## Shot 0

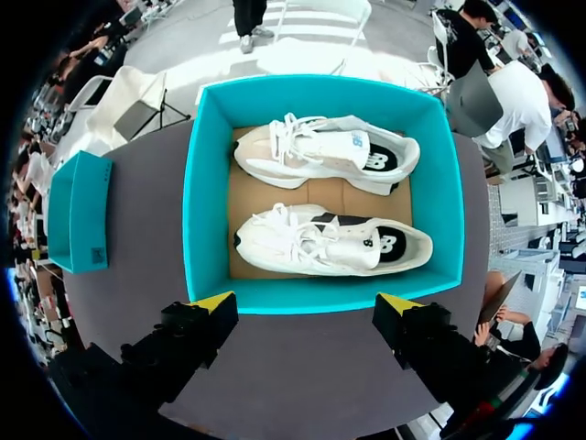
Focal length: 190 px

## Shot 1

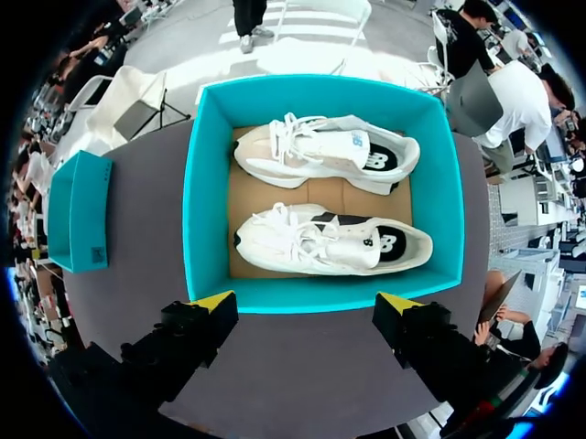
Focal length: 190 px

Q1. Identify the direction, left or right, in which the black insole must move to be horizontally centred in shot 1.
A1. left

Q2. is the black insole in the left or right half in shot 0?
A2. right

